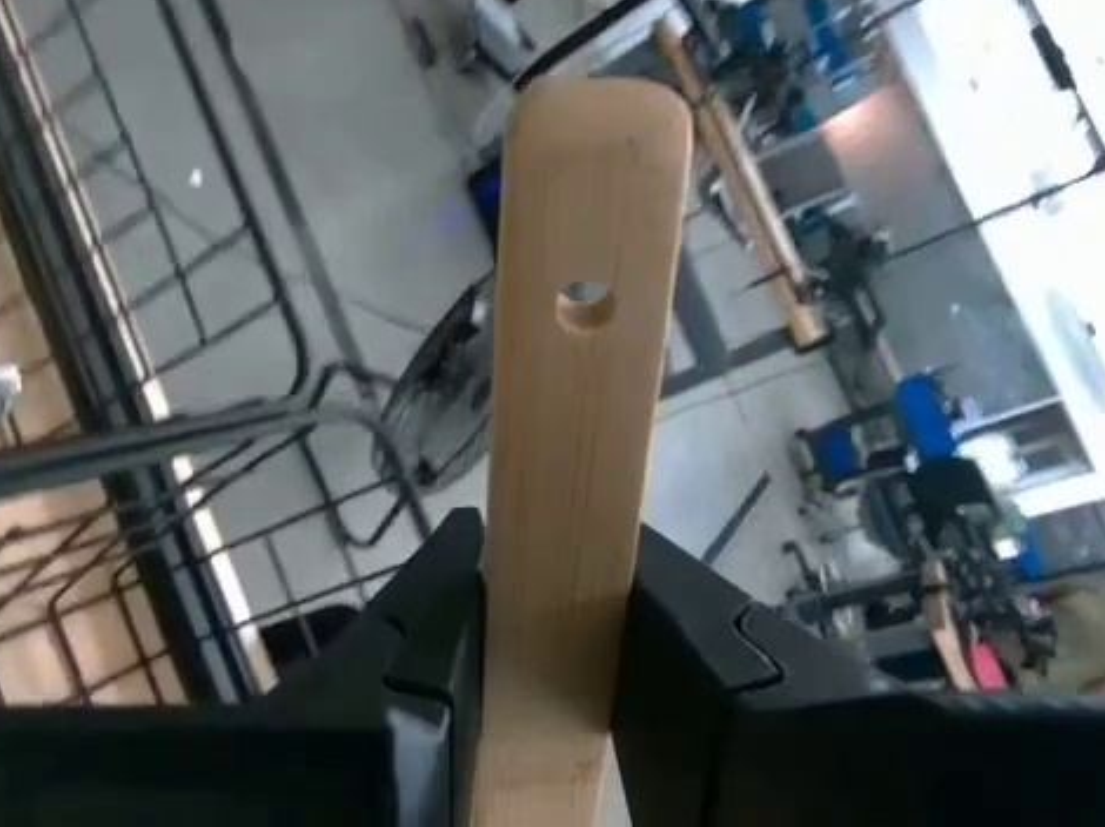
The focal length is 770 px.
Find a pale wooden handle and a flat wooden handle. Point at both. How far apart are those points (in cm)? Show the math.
Pale wooden handle: at (579, 240), depth ≈ 6.8 cm
Flat wooden handle: at (565, 534), depth ≈ 7.8 cm
Gap across the image ≈ 2.8 cm
Depth gap = 7.8 - 6.8 = 1.0 cm
Total distance = √(gap across the image² + depth gap²) = √(2.8² + 1.0²) = 3.0 cm
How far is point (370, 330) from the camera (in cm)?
207.5
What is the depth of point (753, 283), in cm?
282.8
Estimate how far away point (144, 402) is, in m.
0.314
